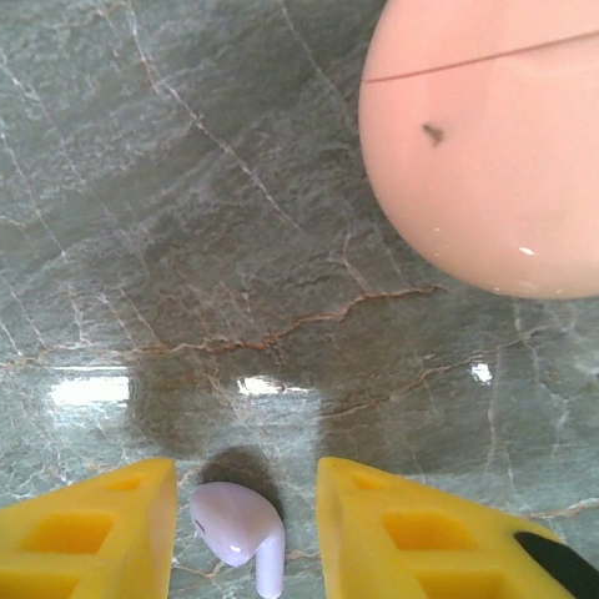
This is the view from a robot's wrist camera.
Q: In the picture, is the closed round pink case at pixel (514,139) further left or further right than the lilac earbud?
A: Right
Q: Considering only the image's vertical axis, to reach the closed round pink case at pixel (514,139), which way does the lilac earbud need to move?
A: Up
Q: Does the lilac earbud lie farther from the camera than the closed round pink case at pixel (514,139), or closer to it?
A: Farther
